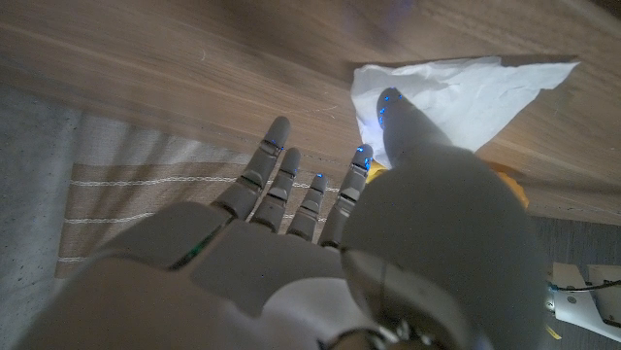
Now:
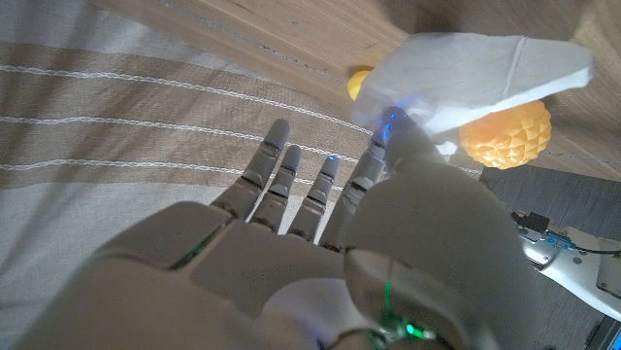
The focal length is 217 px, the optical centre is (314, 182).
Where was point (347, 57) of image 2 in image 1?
[350, 154]
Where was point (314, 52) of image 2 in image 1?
[324, 152]
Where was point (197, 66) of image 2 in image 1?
[235, 164]
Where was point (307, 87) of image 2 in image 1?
[323, 169]
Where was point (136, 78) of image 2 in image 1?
[189, 179]
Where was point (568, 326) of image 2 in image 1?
out of view
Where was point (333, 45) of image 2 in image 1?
[337, 148]
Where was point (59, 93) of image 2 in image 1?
[134, 197]
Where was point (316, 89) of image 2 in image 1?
[331, 171]
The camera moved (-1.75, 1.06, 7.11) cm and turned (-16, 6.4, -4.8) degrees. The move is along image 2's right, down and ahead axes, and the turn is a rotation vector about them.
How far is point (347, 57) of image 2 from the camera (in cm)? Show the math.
Match in image 1: (350, 154)
Lens distortion: small, but non-square pixels can throw off triangulation
Depth ≈ 32.2 cm
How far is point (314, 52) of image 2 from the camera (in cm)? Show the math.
Match in image 1: (324, 152)
Lens distortion: small, but non-square pixels can throw off triangulation
Depth ≈ 34.5 cm
